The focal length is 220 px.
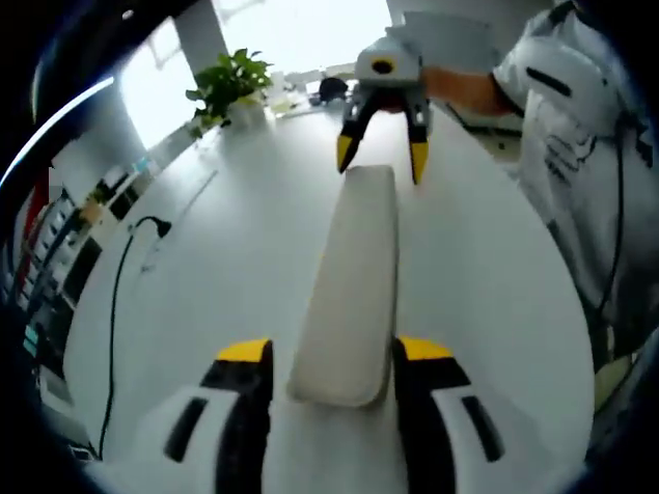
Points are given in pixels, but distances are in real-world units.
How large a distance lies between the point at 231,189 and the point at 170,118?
334.2 cm

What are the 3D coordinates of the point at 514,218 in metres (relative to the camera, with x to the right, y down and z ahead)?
(0.202, -0.031, 0.173)

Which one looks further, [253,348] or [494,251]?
[494,251]

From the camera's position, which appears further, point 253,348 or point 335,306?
point 335,306

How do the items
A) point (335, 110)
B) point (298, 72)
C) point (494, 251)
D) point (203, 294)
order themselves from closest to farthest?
1. point (494, 251)
2. point (203, 294)
3. point (335, 110)
4. point (298, 72)

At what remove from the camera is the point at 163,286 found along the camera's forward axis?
0.241m

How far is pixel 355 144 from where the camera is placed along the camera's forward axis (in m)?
0.244

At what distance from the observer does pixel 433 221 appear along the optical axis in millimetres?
200

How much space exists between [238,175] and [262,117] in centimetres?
45.8

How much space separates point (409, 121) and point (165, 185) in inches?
31.23

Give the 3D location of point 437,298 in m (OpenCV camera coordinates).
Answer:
(0.083, 0.040, 0.150)

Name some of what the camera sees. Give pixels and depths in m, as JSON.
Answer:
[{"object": "white bench", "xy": [204, 269], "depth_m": 0.240}]

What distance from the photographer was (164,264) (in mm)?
275

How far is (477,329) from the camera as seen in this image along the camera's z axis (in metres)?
0.124

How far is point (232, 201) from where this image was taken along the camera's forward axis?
1.078 ft

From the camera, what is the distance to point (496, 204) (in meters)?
0.191

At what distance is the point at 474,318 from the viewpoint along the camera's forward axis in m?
0.130

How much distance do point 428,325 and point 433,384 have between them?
0.080 m
